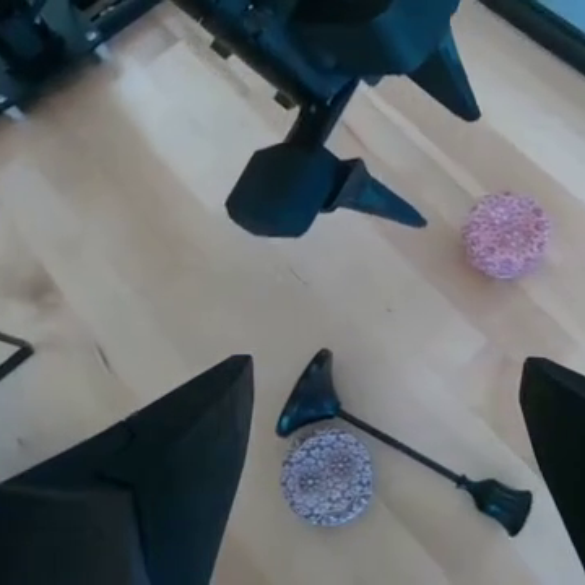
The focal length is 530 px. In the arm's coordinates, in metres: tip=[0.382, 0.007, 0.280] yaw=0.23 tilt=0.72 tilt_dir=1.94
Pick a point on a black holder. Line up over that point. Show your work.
Black holder: pixel (385, 442)
Going straight down, the gripper lands at: (409, 453)
Offset right in the picture ≈ -0.017 m
Offset up in the picture ≈ 0.007 m
Picture right, in the arm's axes = (cos(yaw), sin(yaw)) = (cos(0.23), sin(0.23)) = (0.974, 0.228)
Picture up, in the arm's axes = (-sin(yaw), cos(yaw)) = (-0.228, 0.974)
Move = offset right × picture right + offset up × picture up = -0.017 × (0.974, 0.228) + 0.007 × (-0.228, 0.974) = (-0.018, 0.003) m
New position = tip + move = (0.382, 0.007) + (-0.018, 0.003) = (0.364, 0.010) m
Length of the move = √((-0.018)² + 0.003²) = 0.018 m
Already lined up (within 0.02 m)? 0.018 < 0.02, so yes
